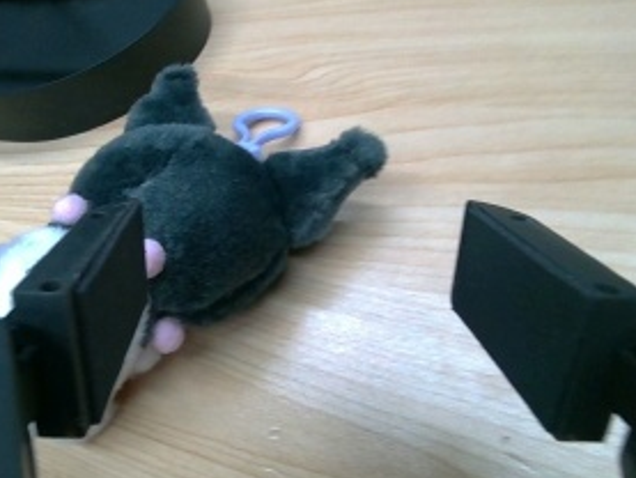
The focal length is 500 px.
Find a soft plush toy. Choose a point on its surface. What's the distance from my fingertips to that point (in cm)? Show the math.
Where the fingertips would meet: pixel (298, 244), depth ≈ 11.2 cm
Soft plush toy: pixel (237, 207), depth ≈ 14.4 cm
Ahead = object depth - fingertip depth = 14.4 - 11.2 = 3.2 cm
Right of the fingertips ≈ -1.5 cm
Down from the fingertips ≈ -0.9 cm
Straight-line distance = √(ahead² + right² + down²) = √(3.2² + (-1.5)² + (-0.9)²) = 3.6 cm
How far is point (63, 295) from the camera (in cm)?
6.5
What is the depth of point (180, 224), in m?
0.137
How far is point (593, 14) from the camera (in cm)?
21.2
